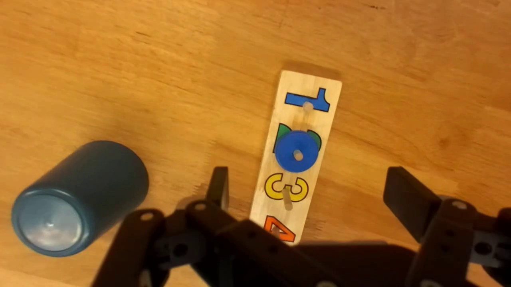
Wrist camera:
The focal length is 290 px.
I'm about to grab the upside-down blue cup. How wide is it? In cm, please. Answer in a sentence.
The real-world width of the upside-down blue cup is close to 6cm.
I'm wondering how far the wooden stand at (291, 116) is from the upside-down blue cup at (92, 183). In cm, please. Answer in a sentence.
Measured point to point, the upside-down blue cup and the wooden stand are 17cm apart.
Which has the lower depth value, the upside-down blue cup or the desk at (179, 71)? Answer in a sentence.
Depth-wise, of the upside-down blue cup and the desk, the nearer is the upside-down blue cup.
